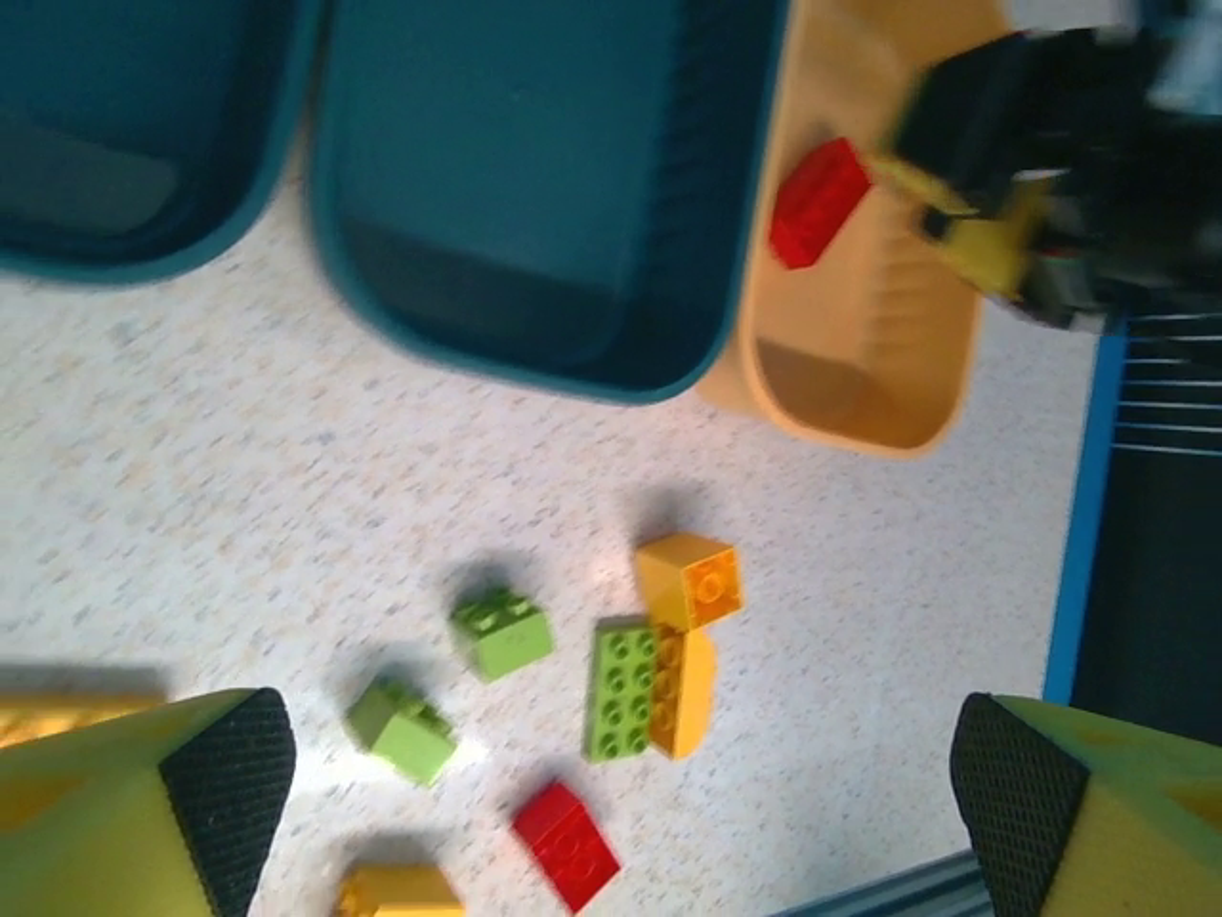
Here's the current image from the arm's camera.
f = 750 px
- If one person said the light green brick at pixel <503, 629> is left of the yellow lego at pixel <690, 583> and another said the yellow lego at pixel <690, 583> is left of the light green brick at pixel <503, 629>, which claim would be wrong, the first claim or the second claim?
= the second claim
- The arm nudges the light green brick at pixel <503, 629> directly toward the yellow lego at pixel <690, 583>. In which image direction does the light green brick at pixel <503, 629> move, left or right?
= right
